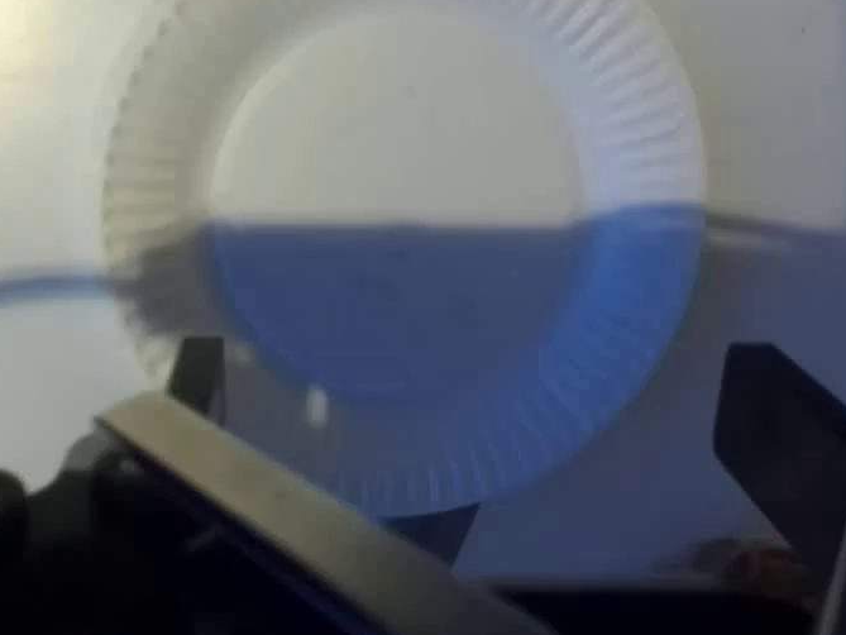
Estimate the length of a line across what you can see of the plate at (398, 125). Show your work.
Real size ≈ 22.5 cm
Edges: (149, 25), (663, 346)
Size in the image = √((663 - 149)² + (346 - 25)²) = 606 px
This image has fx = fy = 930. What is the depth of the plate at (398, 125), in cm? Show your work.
Distance = focal length · real size / size in the image = 930 · 22.5 / 606 = 34.5 cm
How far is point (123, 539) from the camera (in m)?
0.108
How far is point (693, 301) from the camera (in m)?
0.362
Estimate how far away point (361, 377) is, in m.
0.344
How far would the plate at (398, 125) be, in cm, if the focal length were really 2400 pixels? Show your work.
Distance = focal length · real size / size in the image = 2400 · 22.5 / 606 = 89.1 cm
